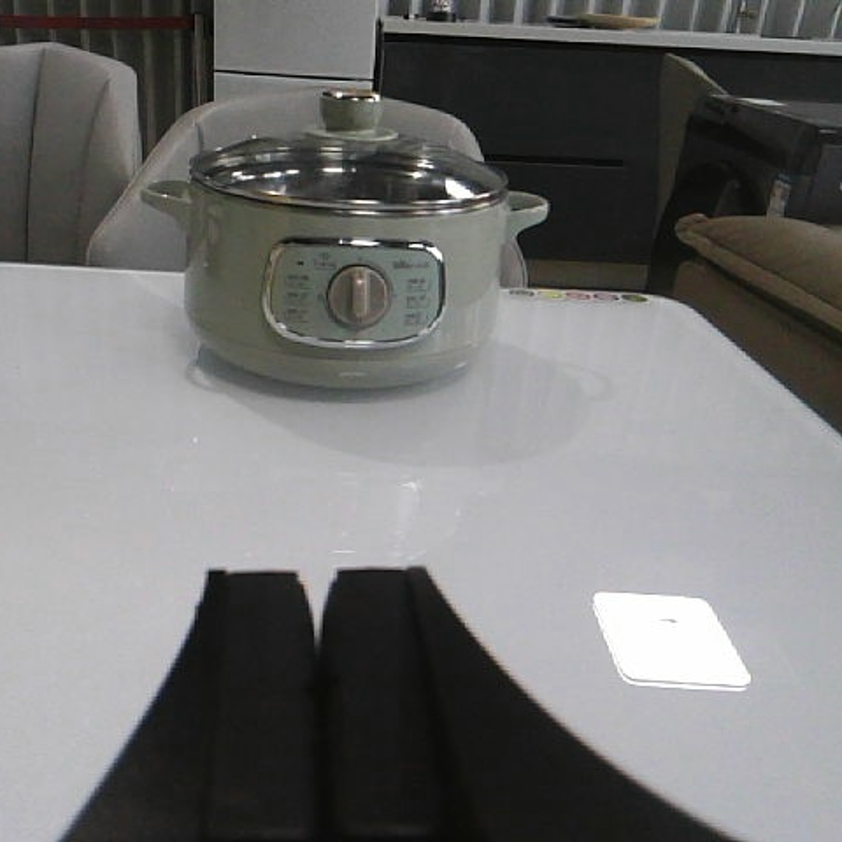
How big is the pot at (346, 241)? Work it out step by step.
True size ≈ 25.3 cm
Opposite edges: (193, 159), (482, 341)
Size in the image = √((482 - 193)² + (341 - 159)²) = 342 px
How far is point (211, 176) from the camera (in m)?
0.603
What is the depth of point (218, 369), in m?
0.658
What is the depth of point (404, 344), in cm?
57.8
